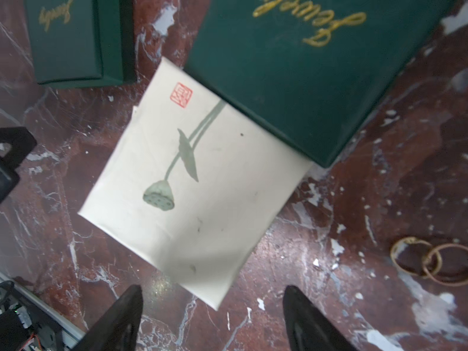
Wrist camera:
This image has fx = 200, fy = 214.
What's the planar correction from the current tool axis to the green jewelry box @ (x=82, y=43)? left 9.0 cm / up 10.4 cm
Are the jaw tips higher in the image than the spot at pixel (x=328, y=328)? yes
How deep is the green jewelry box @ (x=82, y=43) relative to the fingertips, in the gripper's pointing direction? 9.8 cm
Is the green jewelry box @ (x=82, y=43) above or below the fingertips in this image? above
